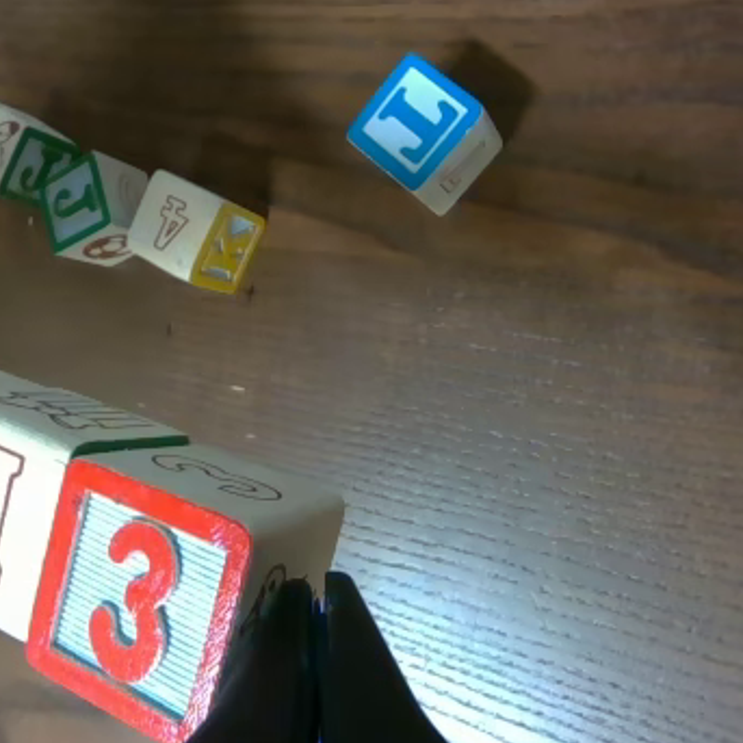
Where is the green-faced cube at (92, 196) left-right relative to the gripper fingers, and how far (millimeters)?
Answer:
75 millimeters left or so.
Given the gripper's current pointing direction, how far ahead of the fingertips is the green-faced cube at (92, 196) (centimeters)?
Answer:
Approx. 18.1 centimeters.
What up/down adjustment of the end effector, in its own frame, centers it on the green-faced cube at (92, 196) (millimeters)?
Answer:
The gripper should go 27 millimeters up.
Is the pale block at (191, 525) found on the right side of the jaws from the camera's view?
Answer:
No.
